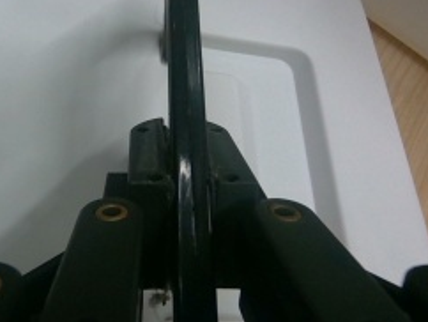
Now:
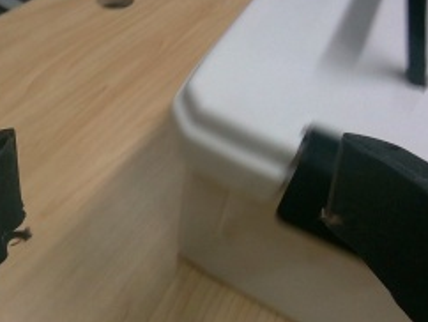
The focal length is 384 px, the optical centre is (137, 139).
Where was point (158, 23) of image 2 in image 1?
out of view
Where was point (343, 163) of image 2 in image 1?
on the gripper
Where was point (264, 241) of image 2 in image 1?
out of view
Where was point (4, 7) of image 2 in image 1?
out of view
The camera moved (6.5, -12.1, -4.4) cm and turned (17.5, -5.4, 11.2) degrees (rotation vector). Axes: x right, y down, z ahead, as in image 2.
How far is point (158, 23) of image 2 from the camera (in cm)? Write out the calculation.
Same point in image 1: out of view, so can't triangulate
Depth by eye ≈ 45.6 cm
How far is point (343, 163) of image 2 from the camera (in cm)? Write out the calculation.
Same point in image 1: it moves with the camera, so can't triangulate
Depth by eye ≈ 9.0 cm
